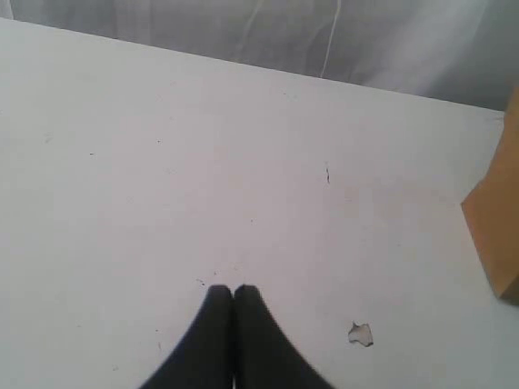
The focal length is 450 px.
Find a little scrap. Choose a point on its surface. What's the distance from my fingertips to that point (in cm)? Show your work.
Where the fingertips would meet: pixel (232, 317), depth: about 12.0 cm
Little scrap: pixel (360, 334), depth: about 36.4 cm
Forward = object depth - fingertip depth = 36.4 - 12.0 = 24.4 cm
Right of the fingertips: about 10.6 cm
Down from the fingertips: about 7.8 cm
Straight-line distance = sqrt(forward^2 + right^2 + down^2) = sqrt(24.4^2 + 10.6^2 + 7.8^2) = 27.7 cm
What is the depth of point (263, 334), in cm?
9.0
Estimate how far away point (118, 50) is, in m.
0.710
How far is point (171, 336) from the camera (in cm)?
33.8
